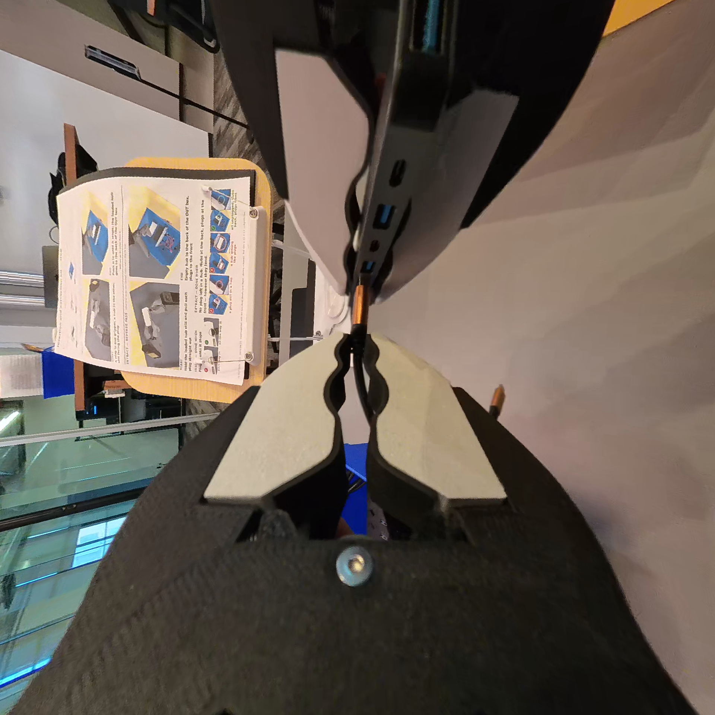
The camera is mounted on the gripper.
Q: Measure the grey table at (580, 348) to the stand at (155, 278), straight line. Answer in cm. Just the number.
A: 53.0
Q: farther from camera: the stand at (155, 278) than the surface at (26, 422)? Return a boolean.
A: False
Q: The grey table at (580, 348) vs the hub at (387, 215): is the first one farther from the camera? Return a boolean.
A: True
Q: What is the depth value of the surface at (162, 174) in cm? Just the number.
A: 41.8
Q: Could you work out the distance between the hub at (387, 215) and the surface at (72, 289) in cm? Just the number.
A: 65.1
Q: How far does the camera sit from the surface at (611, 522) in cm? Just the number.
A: 24.4
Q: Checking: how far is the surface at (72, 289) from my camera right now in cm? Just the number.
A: 51.1
